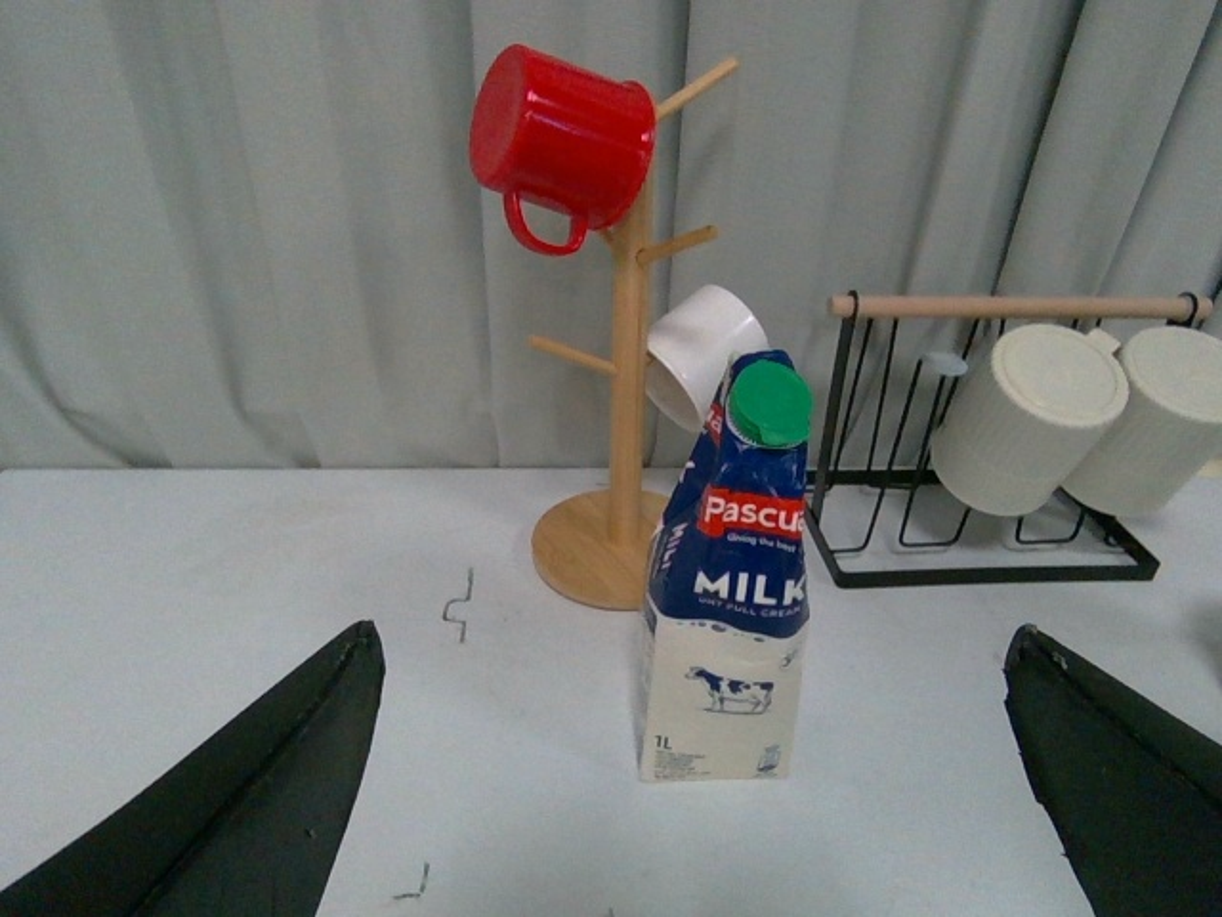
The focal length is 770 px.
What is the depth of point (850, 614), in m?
0.488
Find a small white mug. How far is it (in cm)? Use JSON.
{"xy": [1028, 411], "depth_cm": 41.3}
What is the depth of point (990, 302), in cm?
47.9
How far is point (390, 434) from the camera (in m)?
0.599
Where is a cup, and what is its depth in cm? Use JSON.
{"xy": [562, 134], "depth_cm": 34.2}
